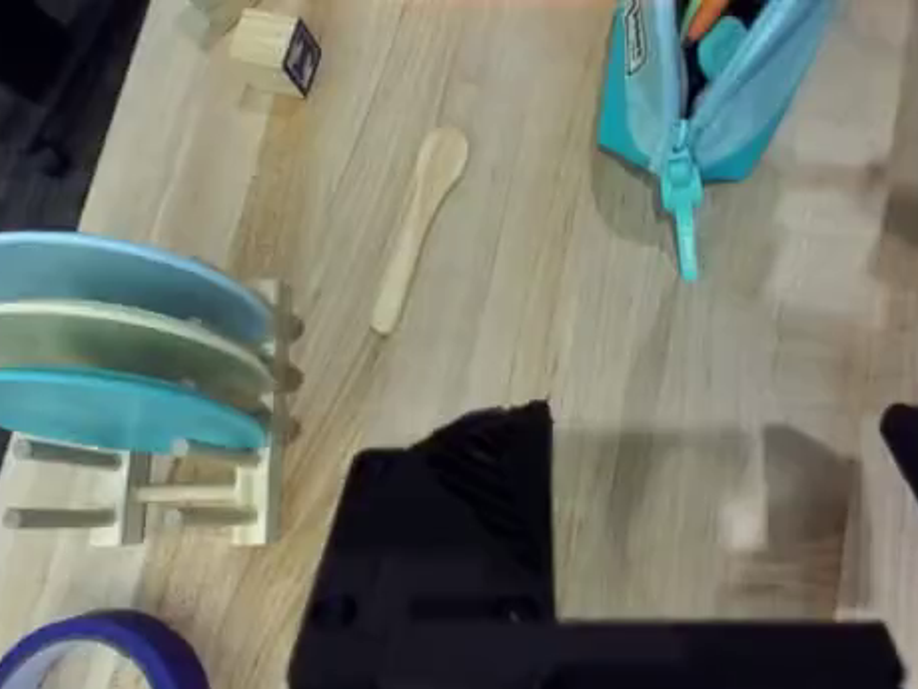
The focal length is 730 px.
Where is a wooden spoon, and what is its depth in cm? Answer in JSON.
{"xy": [444, 152], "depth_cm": 37.0}
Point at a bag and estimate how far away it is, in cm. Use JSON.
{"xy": [695, 140], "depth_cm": 31.3}
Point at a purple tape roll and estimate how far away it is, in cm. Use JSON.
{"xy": [124, 630], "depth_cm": 31.8}
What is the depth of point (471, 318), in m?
0.357
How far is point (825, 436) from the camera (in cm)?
33.3
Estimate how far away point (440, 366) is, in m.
0.354
